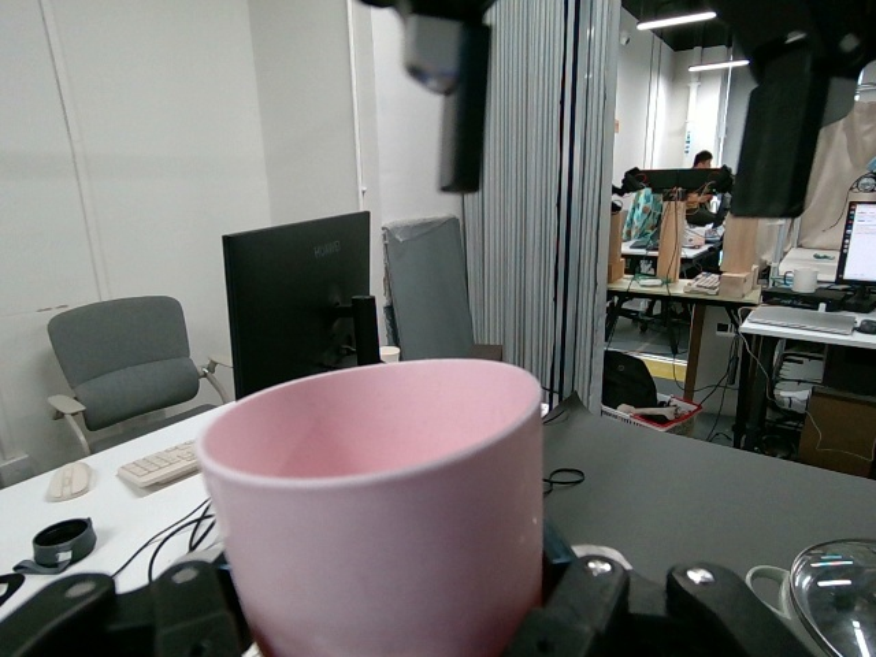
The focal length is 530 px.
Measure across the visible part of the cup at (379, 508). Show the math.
True size ≈ 6.1 cm
Edge pixels: (215, 508), (541, 508)
Apparent size = 541 - 215 = 326 px
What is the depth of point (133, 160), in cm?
205.2
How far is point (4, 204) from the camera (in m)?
1.753
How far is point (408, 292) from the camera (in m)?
2.325
